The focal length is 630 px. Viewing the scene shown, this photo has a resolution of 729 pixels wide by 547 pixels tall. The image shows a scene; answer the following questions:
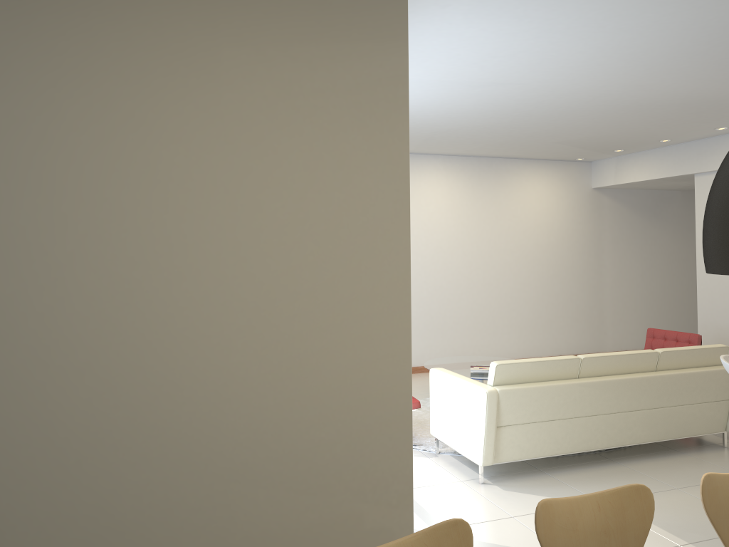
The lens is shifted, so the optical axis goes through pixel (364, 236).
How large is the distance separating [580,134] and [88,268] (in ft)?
22.1

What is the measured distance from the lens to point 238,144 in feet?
8.36

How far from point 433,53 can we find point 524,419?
2816 millimetres

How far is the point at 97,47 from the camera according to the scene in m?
2.38

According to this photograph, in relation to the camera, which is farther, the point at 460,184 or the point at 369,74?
the point at 460,184

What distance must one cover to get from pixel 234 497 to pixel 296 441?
0.32m

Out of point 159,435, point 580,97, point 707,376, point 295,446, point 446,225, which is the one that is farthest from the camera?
point 446,225

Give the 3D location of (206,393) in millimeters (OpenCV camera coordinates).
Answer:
(-621, 619, 2481)

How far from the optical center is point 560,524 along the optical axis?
2.20 m

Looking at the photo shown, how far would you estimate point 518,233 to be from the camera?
9752 mm

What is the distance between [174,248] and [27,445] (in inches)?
34.1

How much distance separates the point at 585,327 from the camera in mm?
10117

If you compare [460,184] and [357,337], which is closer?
[357,337]

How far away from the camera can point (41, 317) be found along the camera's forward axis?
2294mm

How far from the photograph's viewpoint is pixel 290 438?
2588 millimetres

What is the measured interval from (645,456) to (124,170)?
4931mm

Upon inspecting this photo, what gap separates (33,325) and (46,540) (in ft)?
2.56

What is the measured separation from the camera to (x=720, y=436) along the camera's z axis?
233 inches

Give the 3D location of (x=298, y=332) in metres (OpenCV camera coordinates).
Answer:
(-0.27, 0.40, 2.61)

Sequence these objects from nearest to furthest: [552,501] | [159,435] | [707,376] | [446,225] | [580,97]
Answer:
[552,501] < [159,435] < [707,376] < [580,97] < [446,225]

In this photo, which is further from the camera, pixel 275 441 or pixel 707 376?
pixel 707 376

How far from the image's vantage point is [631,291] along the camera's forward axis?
10.4m

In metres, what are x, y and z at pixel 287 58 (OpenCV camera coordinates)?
(-0.32, -0.74, 2.63)
